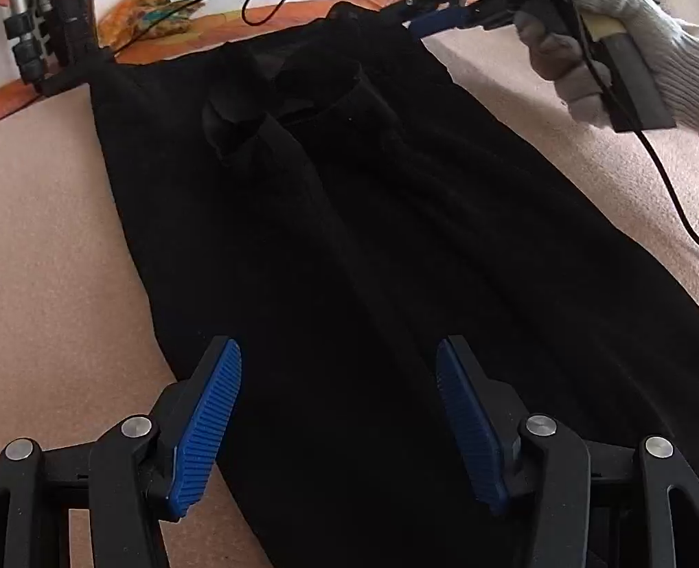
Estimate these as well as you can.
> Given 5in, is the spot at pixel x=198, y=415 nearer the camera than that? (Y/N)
Y
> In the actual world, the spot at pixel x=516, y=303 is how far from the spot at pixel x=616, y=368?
About 2in apart.
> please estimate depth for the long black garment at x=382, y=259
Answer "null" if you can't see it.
It's roughly 7in from the lens.
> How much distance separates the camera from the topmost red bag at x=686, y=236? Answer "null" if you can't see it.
null
